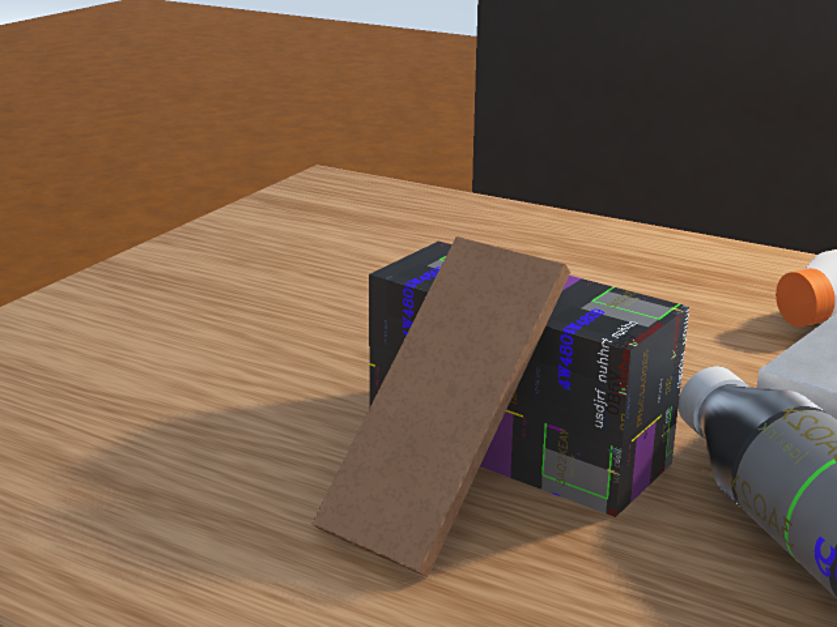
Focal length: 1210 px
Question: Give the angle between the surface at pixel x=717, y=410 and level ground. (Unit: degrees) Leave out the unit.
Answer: 57

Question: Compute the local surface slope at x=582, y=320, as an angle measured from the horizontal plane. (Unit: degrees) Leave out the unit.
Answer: 0

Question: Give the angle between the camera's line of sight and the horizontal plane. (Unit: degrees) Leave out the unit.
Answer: 24

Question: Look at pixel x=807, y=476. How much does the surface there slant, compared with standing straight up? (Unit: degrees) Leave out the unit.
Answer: 45

